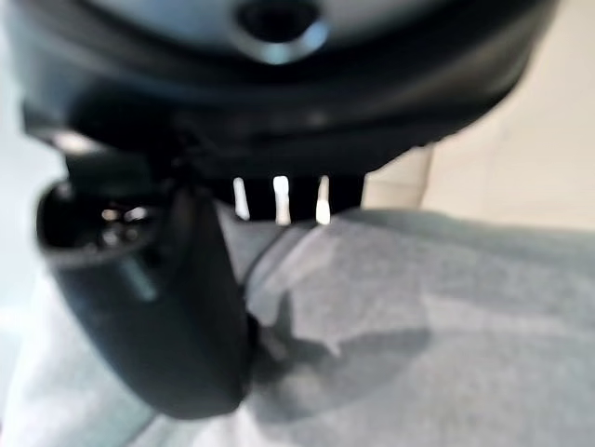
Q: Please determine how far apart the spot at pixel (137,230) and the spot at pixel (155,361) are. (Unit: centimeters)
A: ~3.6 cm
Q: If you stretched a string from the spot at pixel (487,237) straight to the spot at pixel (414,285), how long would it be? (Unit: centimeters)
A: Close to 3.4 cm.
Q: Depth reading at the spot at pixel (414,285)? (Unit: centimeters)
A: 9.6 cm.
Q: What's the distance from my viewpoint to the spot at pixel (180,227)? (Unit: centimeters)
A: About 6.3 cm from the camera.
Q: Need to know if the spot at pixel (155,361) is further from the camera than the spot at pixel (394,327).
A: no
Q: quick q: the spot at pixel (472,376) farther from cam than the spot at pixel (137,230)?
A: yes
